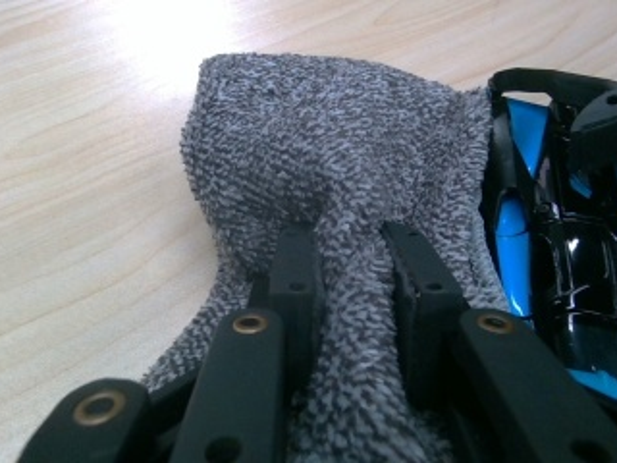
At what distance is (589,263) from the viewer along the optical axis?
0.106 meters

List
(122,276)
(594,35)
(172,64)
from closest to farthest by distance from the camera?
(122,276)
(172,64)
(594,35)

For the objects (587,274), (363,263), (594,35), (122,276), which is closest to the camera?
(363,263)

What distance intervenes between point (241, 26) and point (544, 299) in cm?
16.8

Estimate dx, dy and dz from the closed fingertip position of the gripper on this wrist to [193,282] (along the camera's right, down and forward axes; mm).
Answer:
(-44, 8, 14)

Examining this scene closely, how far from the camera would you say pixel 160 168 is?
0.148 meters

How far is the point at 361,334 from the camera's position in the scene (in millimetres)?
72

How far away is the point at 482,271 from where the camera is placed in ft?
0.303

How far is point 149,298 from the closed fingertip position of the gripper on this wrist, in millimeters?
59

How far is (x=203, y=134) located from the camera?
0.097m

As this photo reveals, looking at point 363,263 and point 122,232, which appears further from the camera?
point 122,232

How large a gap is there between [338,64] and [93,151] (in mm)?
93

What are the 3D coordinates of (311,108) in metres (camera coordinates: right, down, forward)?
(0.001, -0.029, 0.099)

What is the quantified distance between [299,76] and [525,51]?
15.2cm

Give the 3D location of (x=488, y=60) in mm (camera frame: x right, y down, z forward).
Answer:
(86, -81, 198)

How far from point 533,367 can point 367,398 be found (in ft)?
0.080

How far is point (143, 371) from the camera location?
11.3cm

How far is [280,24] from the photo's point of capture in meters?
0.197

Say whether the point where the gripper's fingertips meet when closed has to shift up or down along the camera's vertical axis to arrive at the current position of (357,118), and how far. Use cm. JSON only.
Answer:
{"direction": "up", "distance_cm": 3.5}

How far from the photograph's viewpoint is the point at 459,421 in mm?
64

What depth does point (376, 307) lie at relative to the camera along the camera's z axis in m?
0.076

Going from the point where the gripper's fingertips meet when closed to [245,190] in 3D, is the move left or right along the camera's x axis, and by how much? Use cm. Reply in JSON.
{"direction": "left", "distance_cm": 2.3}

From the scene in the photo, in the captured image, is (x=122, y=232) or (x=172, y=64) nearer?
(x=122, y=232)

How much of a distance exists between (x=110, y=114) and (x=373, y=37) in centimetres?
12.3

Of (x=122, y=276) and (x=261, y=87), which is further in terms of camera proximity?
(x=122, y=276)

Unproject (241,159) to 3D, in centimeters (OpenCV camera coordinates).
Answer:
(-1.5, -1.6, 9.3)
